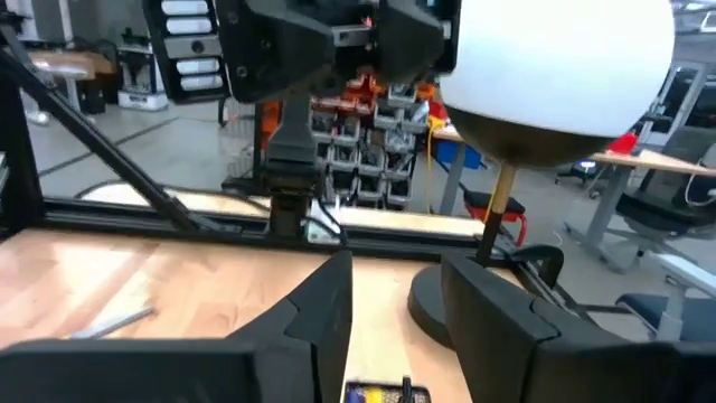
### How far back from the lens is pixel (104, 122)?
Options: 2079 mm | 12889 mm | 7016 mm | 3819 mm
3819 mm

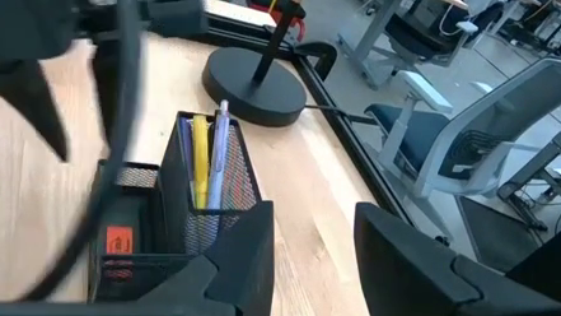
### How far back from the lens is pixel (76, 97)?
Options: 429 mm | 688 mm
429 mm

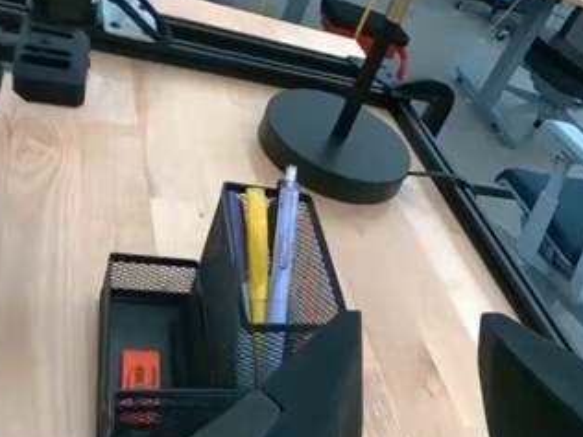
### How far back from the lens is pixel (517, 34)?
Options: 4627 mm | 2898 mm
2898 mm

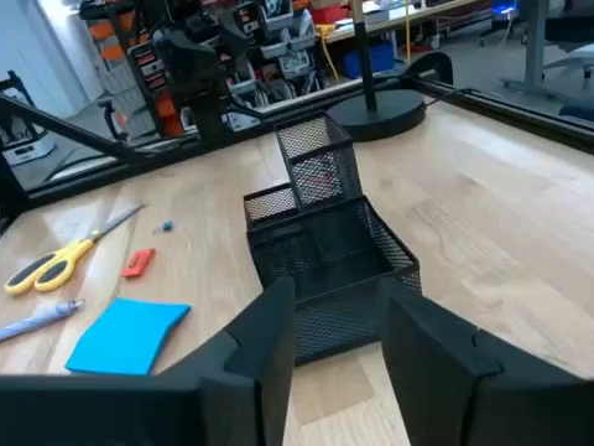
### How far back from the lens is pixel (105, 212)?
Options: 1008 mm | 332 mm | 1757 mm | 579 mm
579 mm

